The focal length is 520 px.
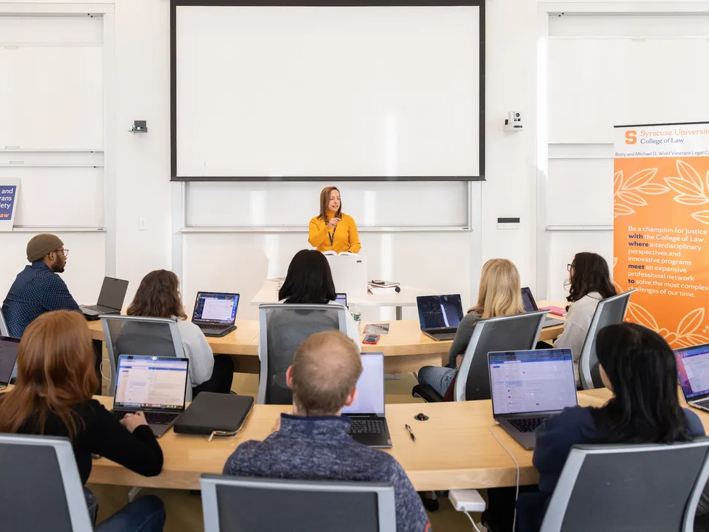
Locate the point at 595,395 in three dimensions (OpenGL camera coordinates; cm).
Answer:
(100, -54, -218)

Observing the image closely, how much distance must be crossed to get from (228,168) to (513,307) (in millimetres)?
3843

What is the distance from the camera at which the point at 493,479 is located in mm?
1527

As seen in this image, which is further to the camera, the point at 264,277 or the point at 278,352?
the point at 264,277

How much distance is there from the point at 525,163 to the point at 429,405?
4421 mm

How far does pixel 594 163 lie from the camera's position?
598 centimetres

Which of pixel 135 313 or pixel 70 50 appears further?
pixel 70 50

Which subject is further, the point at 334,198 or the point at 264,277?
the point at 264,277

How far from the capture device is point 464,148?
5678mm

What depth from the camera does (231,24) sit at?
214 inches

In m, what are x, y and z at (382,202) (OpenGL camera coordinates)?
(0.32, 0.71, -5.84)

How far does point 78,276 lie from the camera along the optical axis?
5761mm

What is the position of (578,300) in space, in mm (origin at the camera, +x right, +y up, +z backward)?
(1332, -203, -3118)

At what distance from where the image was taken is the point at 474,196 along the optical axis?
227 inches

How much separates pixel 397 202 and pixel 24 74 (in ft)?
14.2

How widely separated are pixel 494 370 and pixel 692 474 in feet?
2.20

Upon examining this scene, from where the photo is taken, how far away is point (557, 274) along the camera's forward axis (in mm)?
6033

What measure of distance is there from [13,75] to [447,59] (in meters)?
4.74

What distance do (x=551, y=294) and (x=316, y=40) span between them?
12.6ft

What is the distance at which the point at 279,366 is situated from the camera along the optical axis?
2498mm

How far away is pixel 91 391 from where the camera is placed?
1.48 m

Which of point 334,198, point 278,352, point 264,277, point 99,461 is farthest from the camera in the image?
point 264,277

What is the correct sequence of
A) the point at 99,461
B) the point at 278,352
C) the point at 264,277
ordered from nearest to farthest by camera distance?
the point at 99,461 < the point at 278,352 < the point at 264,277
